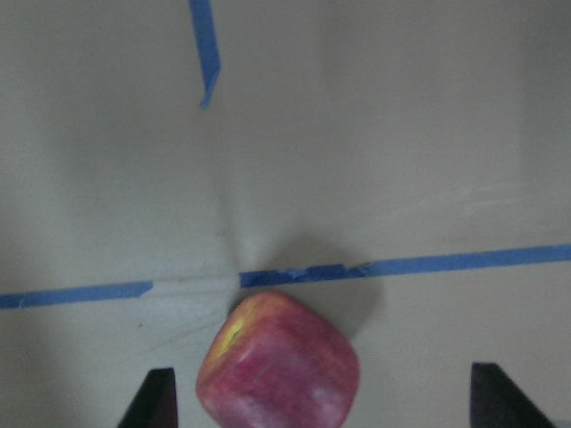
(1) Depth estimate for the point at (x=442, y=266), please. I need it in millimetres.
Solution: 266 millimetres
(2) How far off is the point at (x=123, y=45) from whoever took this picture in millimetres?
Solution: 236 millimetres
(3) Please determine how far apart the point at (x=123, y=45) and the point at (x=481, y=86) are. I need it in millimetres.
Solution: 175 millimetres
(4) How far is the point at (x=362, y=141) from me, looking through this camera in millimetres?
Solution: 245 millimetres
